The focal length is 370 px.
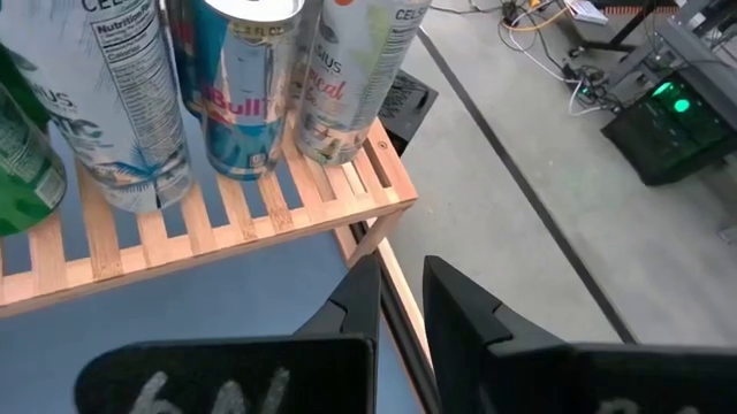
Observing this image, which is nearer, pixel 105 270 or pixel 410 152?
pixel 105 270

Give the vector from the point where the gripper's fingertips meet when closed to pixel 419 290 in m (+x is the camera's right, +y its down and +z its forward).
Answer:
(0.161, 0.287, 1.284)

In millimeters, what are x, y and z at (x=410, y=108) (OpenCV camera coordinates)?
(99, -273, 1010)

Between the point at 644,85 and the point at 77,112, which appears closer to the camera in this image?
the point at 77,112

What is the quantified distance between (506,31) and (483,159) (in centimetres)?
133.2

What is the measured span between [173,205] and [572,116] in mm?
2560

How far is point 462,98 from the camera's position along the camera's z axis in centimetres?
208.3

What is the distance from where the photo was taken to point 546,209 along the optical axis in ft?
5.981

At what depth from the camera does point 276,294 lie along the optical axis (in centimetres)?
40.9

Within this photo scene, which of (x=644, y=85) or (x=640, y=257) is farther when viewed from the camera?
(x=644, y=85)

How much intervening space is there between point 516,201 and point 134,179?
1.784 meters

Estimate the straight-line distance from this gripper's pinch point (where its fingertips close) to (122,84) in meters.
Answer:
0.146

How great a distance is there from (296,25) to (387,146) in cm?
16.1

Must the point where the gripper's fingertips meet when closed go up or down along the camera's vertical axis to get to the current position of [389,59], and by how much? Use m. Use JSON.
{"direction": "up", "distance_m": 0.105}

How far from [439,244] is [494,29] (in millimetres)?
1870

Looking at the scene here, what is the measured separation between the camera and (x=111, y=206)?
0.773ft

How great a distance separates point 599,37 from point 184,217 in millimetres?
3266

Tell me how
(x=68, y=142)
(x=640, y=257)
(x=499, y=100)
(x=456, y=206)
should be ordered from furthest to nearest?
(x=499, y=100) → (x=640, y=257) → (x=456, y=206) → (x=68, y=142)

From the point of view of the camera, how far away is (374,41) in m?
0.199

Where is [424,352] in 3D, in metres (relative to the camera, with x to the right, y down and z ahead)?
(0.056, 0.160, 0.412)

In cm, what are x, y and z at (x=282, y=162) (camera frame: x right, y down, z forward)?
(-7.3, -3.7, 29.7)

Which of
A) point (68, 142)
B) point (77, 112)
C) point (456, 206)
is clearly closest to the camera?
point (77, 112)

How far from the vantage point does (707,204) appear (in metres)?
2.258

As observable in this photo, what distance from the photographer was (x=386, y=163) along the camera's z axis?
1.062 feet

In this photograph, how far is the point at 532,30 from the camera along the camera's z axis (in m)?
2.758

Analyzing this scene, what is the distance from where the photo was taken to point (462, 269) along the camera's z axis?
149.6cm

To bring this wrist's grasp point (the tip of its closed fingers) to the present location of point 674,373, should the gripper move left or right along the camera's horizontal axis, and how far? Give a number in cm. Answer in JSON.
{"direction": "right", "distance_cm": 1.8}
